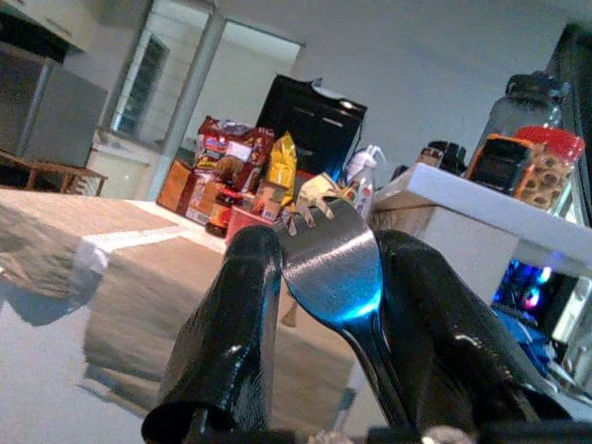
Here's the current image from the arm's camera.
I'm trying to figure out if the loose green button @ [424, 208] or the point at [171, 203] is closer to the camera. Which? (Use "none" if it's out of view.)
none
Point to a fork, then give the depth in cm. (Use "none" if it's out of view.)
[332, 252], 9.6 centimeters
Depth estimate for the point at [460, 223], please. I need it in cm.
The camera sees the point at [460, 223] at a depth of 41.3 centimeters.
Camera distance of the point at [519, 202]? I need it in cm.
The distance from the camera to the point at [519, 202] is 40.5 centimeters.
